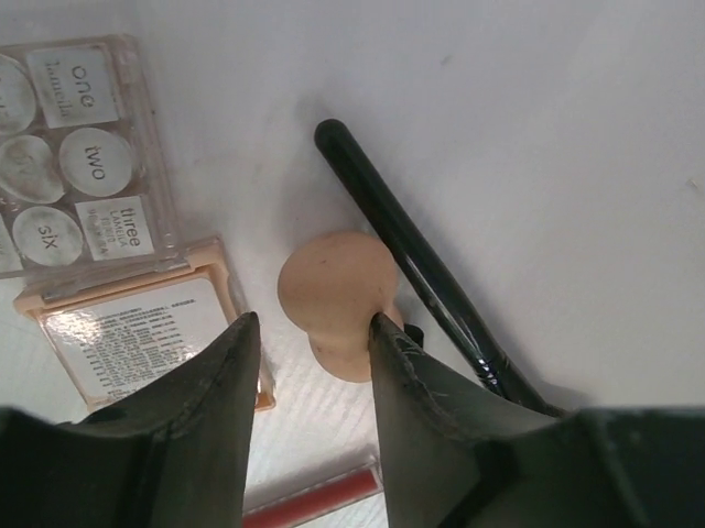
[INFO] pixel (98,420) vs pixel (503,98) nearer: pixel (98,420)
[INFO] camera range to pixel (303,481) (centimeters): 22
[INFO] pixel (376,360) camera distance (centimeters): 12
[INFO] pixel (224,64) vs pixel (660,331) nearer: pixel (224,64)
[INFO] pixel (1,444) depth estimate (centimeters): 3
[INFO] pixel (98,420) to pixel (376,360) straight line (centimeters): 7
